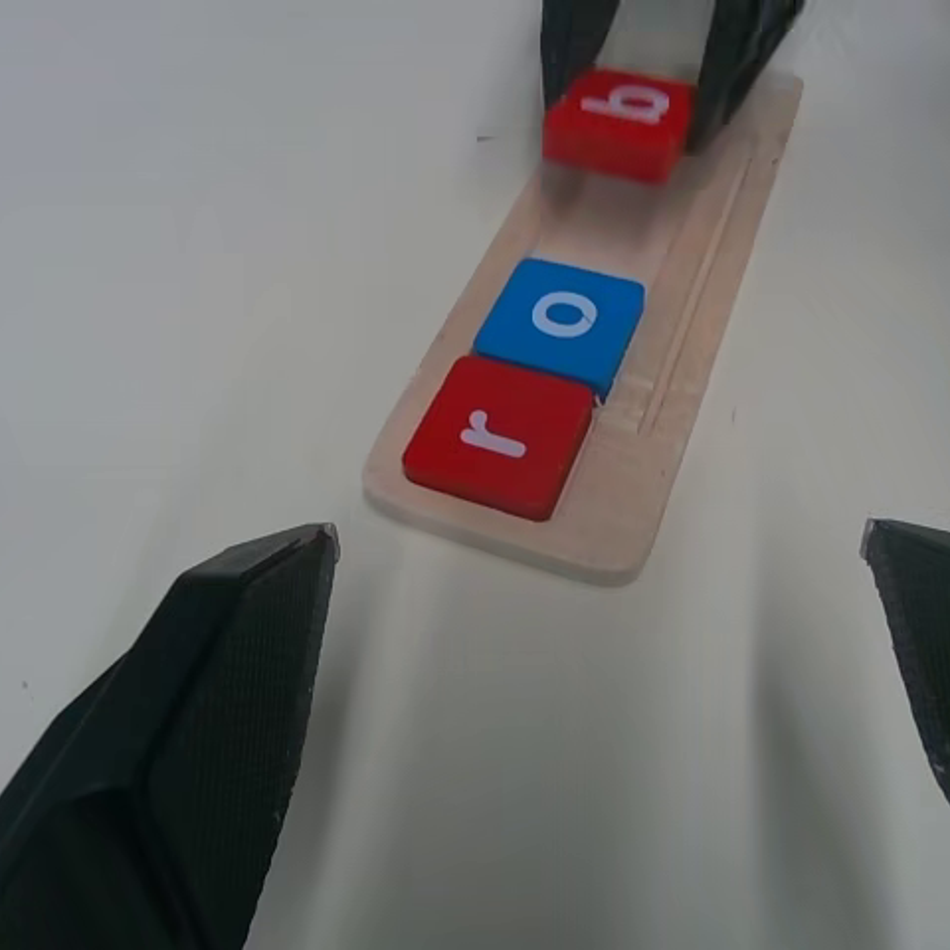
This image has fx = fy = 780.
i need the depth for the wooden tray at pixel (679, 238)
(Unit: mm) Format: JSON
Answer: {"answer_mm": 169}
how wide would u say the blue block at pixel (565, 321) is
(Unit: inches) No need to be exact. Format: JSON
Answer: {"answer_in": 1}
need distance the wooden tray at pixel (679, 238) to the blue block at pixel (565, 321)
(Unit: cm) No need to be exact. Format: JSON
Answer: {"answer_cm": 4}
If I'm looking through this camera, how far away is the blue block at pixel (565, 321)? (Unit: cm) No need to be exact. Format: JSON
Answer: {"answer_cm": 15}
